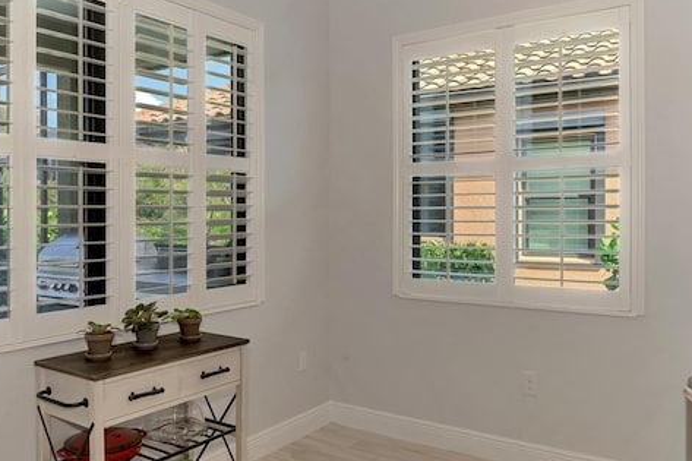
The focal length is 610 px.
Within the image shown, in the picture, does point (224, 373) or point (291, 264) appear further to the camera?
point (291, 264)

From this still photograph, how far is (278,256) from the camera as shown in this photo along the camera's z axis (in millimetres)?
3589

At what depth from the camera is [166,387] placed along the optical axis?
238 centimetres

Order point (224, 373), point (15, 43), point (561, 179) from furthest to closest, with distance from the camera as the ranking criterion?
point (561, 179), point (224, 373), point (15, 43)

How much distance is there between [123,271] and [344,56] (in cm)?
211

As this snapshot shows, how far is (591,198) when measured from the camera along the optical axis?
125 inches

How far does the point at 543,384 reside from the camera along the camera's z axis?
336 centimetres

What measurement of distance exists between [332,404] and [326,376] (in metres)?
0.18

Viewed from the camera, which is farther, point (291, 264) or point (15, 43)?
point (291, 264)

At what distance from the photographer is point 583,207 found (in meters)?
3.18

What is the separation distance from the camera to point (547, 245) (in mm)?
3292

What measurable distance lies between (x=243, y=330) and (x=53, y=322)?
3.79 feet

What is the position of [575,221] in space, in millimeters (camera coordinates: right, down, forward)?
(1164, -47, 3192)

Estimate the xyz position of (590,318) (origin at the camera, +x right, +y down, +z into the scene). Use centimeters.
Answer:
(124, 45, 322)

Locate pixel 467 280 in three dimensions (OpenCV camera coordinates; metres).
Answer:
(0.69, 0.28, 3.55)

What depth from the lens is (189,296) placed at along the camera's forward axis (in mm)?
2972

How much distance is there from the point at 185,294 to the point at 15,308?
86 centimetres

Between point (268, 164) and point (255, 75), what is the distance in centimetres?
51

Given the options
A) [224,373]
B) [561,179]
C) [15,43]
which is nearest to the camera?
[15,43]

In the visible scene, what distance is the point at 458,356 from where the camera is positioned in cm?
360

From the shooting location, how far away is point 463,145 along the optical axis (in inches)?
139

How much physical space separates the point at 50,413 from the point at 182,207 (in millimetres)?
1089

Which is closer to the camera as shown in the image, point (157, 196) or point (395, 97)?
point (157, 196)
